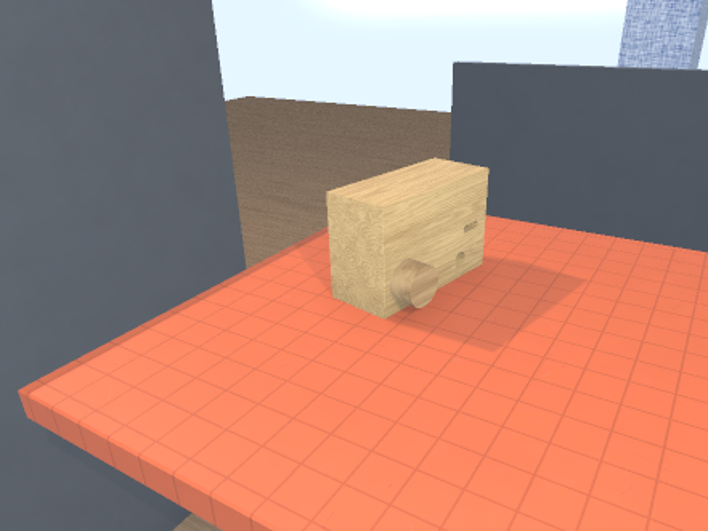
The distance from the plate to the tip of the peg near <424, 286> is 24mm.
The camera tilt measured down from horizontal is 24°.
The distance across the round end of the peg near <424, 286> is 42mm.
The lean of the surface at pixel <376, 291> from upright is 0°.
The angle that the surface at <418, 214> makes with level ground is 90°.
